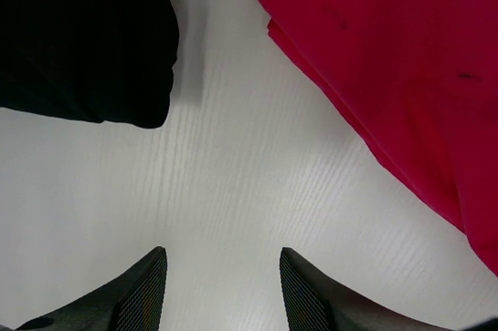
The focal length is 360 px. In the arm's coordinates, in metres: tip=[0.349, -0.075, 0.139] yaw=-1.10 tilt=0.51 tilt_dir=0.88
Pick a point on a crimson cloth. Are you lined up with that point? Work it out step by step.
Crimson cloth: pixel (418, 69)
Going straight down, the gripper lands at: (261, 170)
Gap right in the image ≈ 0.085 m
Gap up in the image ≈ 0.072 m
Image right, in the arm's axes = (cos(yaw), sin(yaw)) = (cos(-1.10), sin(-1.10)) = (0.454, -0.891)
Image up, in the arm's axes = (-sin(yaw), cos(yaw)) = (0.891, 0.454)
Move = gap right * image right + gap up * image up = 0.085 * (0.454, -0.891) + 0.072 * (0.891, 0.454) = (0.103, -0.043) m
New position = tip + move = (0.349, -0.075) + (0.103, -0.043) = (0.452, -0.118) m
Distance to move = sqrt(0.103^2 + (-0.043)^2) = 0.112 m
Lined up (within 0.02 m)? 0.112 >= 0.02, so no
